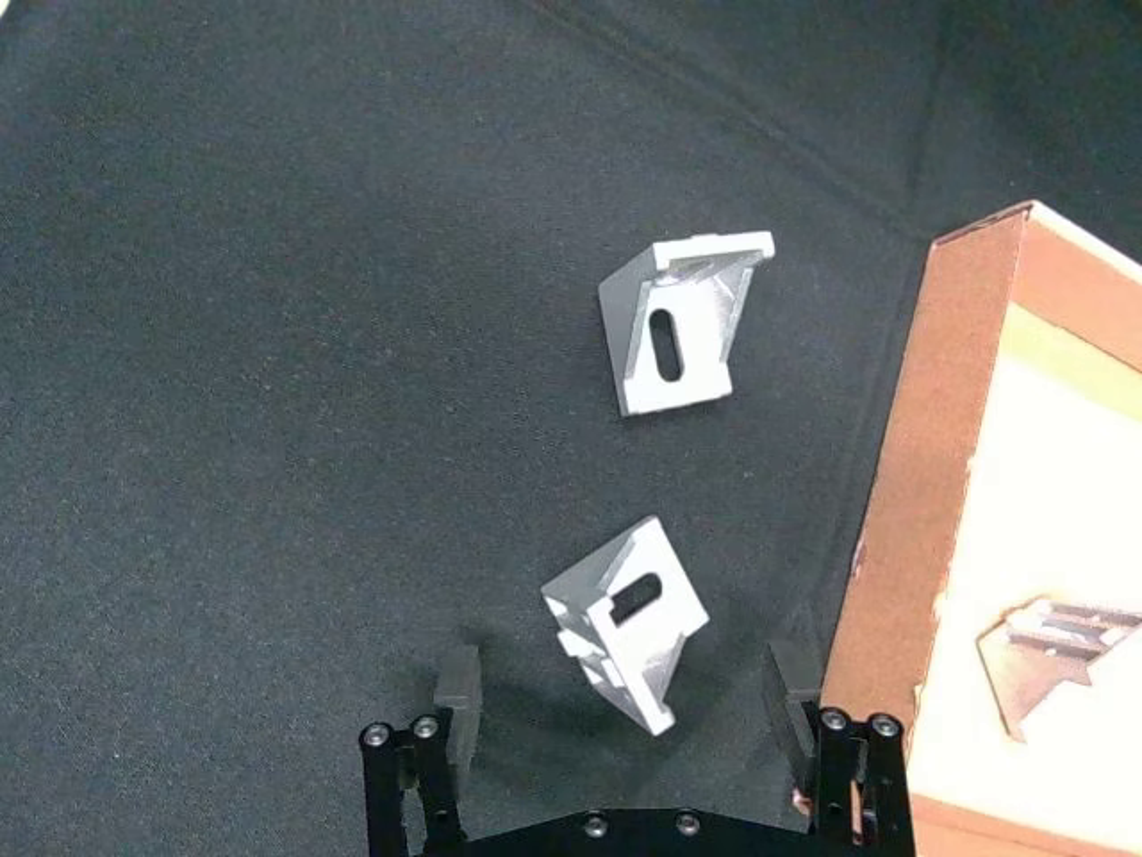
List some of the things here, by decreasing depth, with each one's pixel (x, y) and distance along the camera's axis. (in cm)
brown cardboard box: [1009, 475], 26.0 cm
silver metal corner bracket: [700, 284], 20.3 cm
silver metal corner bracket: [627, 611], 19.8 cm

